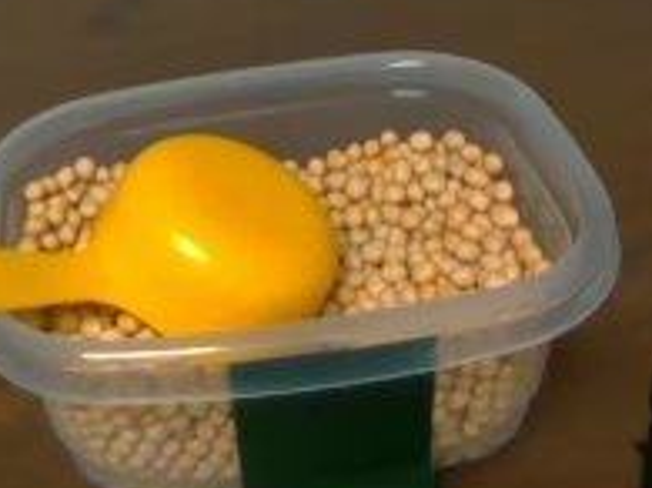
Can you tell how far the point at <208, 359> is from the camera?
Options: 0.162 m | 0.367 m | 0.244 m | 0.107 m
0.244 m
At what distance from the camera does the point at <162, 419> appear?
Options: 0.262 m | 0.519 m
0.262 m
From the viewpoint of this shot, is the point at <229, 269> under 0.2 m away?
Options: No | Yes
No
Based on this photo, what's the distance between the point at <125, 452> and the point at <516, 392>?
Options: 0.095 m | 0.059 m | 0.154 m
0.095 m
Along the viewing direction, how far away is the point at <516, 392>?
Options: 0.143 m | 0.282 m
0.282 m
